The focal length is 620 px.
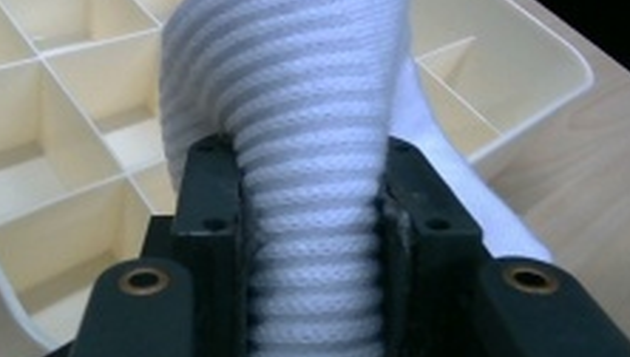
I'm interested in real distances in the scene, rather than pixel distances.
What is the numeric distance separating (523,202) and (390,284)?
293 mm

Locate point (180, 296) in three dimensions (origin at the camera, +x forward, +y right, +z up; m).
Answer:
(0.064, -0.014, -0.012)

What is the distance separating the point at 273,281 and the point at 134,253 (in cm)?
16.1

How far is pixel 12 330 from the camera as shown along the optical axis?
148 millimetres

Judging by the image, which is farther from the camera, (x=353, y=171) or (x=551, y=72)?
(x=551, y=72)

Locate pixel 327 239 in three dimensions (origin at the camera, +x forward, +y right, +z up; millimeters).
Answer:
(83, 1, -8)

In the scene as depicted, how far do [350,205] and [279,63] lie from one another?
0.071 feet

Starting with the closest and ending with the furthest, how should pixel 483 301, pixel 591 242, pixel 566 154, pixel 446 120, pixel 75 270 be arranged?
pixel 483 301 → pixel 75 270 → pixel 446 120 → pixel 591 242 → pixel 566 154

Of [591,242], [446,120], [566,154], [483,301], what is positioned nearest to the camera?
[483,301]

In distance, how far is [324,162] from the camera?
85mm

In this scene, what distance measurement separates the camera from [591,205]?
0.377 meters

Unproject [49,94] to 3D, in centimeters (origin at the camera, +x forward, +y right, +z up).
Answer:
(23.0, -10.4, 3.3)

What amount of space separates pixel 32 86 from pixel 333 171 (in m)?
0.187

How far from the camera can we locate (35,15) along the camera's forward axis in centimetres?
27.9

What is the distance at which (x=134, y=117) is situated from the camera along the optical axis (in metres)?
0.284

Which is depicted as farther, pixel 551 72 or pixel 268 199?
pixel 551 72

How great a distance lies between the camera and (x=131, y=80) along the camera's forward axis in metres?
0.270

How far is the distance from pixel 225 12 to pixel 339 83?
19 mm

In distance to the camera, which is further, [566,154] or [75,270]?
[566,154]

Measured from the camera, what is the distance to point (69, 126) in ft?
0.741

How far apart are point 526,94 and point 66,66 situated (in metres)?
0.232

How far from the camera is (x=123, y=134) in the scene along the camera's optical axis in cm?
27.6

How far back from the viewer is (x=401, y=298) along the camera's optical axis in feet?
0.252
